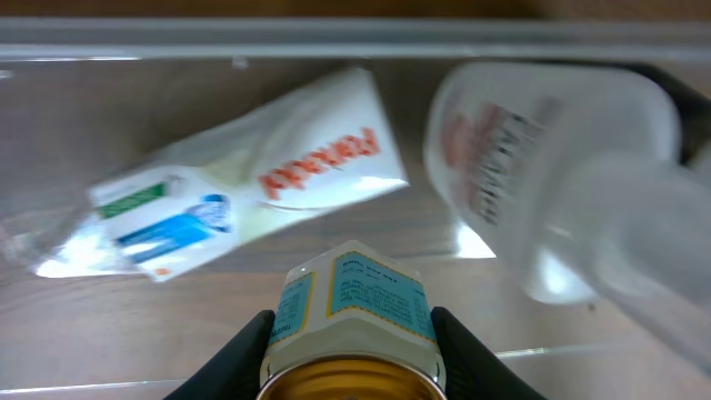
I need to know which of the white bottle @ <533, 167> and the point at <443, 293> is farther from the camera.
The point at <443, 293>
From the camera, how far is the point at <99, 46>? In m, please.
0.149 m
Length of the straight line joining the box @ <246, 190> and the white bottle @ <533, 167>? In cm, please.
10.2 cm
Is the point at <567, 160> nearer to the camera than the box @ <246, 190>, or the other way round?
The point at <567, 160>
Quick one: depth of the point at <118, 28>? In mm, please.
147 mm
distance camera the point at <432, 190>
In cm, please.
19.3 cm
